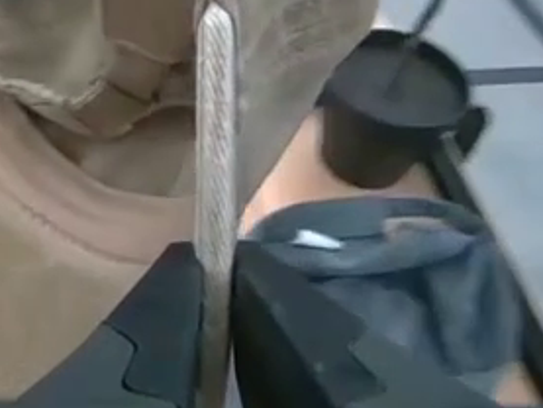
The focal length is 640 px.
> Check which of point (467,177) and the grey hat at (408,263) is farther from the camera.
Point (467,177)
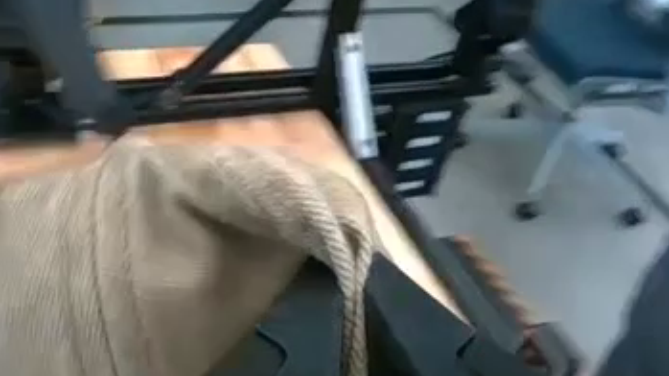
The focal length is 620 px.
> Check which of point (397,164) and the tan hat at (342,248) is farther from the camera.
Point (397,164)
